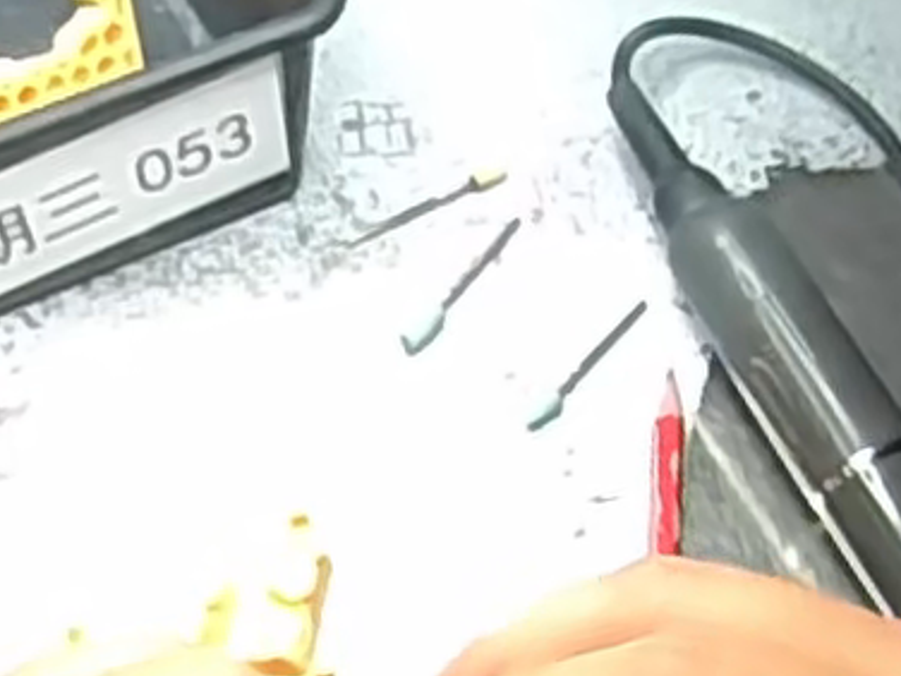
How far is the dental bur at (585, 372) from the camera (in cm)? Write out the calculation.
Edges: (646, 302), (530, 432)
Physical size: about 4.2 cm
Size in pixels = sqrt((646 - 530)^2 + (432 - 302)^2) = 174 px
Focal length: about 1550 px
Distance from the camera = focal length * physical size / size in pixels = 1550 * 4.2 / 174 = 37.4 cm
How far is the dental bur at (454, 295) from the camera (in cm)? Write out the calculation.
Edges: (522, 221), (405, 354)
Physical size: about 4.4 cm
Size in pixels = sqrt((522 - 405)^2 + (354 - 221)^2) = 177 px
Distance from the camera = focal length * physical size / size in pixels = 1550 * 4.4 / 177 = 38.5 cm
